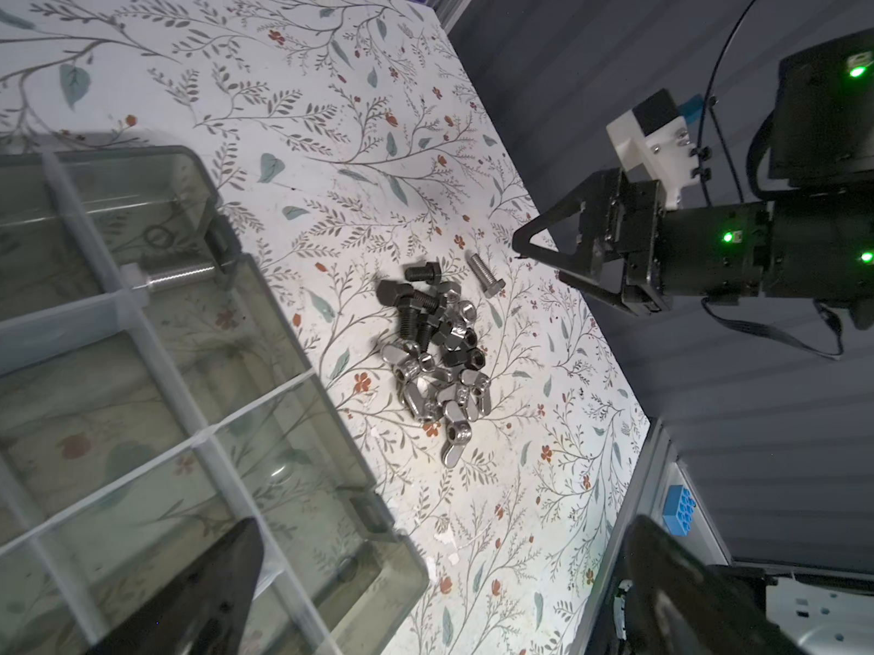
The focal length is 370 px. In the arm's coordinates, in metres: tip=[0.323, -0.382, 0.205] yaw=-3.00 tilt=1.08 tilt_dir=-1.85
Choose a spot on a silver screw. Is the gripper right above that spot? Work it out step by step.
Silver screw: pixel (175, 278)
Where the gripper would land: (255, 535)
Gap right in the image ≈ -0.079 m
Gap up in the image ≈ 0.131 m
Image right, in the arm's axes = (cos(yaw), sin(yaw)) = (cos(-3.00), sin(-3.00)) = (-0.990, -0.141)
Image up, in the arm's axes = (-sin(yaw), cos(yaw)) = (0.141, -0.990)
Move = gap right × image right + gap up × image up = -0.079 × (-0.990, -0.141) + 0.131 × (0.141, -0.990) = (0.097, -0.119) m
Goal = tip + move = (0.323, -0.382) + (0.097, -0.119) = (0.420, -0.501) m
Distance to move = √(0.097² + (-0.119)²) = 0.154 m
Lined up (within 0.02 m)? 0.154 ≥ 0.02, so no
